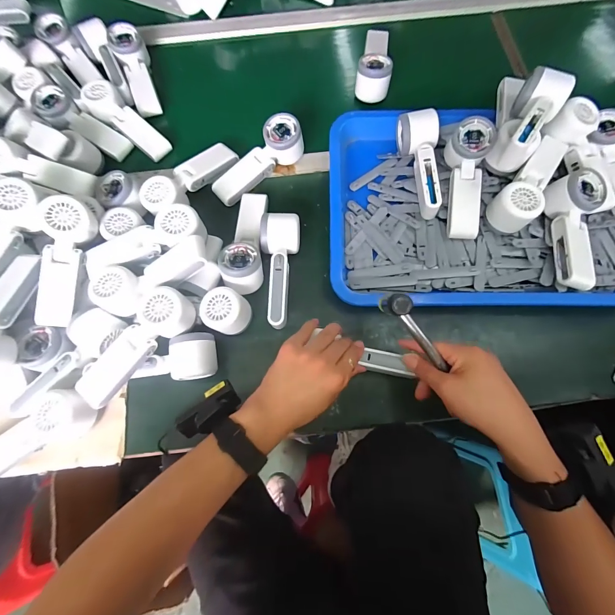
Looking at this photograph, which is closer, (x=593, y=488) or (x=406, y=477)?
(x=593, y=488)

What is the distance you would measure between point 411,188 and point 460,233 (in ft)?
0.352

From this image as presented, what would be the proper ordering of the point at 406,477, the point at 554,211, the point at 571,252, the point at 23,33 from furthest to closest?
the point at 23,33
the point at 554,211
the point at 571,252
the point at 406,477

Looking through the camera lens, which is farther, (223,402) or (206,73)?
(206,73)

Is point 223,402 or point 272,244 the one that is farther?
point 272,244

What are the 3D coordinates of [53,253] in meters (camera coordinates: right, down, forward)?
(-0.332, -0.071, 0.412)

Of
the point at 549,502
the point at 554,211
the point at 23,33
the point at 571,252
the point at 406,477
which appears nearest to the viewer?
the point at 549,502

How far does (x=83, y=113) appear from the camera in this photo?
555mm

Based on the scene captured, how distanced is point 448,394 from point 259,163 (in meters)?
0.429

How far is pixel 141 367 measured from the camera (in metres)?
0.403

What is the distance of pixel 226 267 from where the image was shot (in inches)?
16.76

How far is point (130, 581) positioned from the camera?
10.27 inches

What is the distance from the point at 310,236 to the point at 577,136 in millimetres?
421

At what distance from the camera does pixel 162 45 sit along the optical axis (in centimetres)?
63.4

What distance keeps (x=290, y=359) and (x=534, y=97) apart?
471 millimetres

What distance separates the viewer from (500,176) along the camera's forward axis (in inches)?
19.39

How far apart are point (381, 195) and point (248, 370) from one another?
349 millimetres

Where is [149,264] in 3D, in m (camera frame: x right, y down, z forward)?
(-0.220, -0.060, 0.438)

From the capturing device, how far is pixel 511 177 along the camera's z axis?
484 mm

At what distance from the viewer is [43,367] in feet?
1.372

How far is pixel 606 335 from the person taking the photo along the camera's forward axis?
44.8cm

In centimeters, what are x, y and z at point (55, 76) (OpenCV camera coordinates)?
(-44.4, -40.7, 55.5)

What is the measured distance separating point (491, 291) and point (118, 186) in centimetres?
56.8
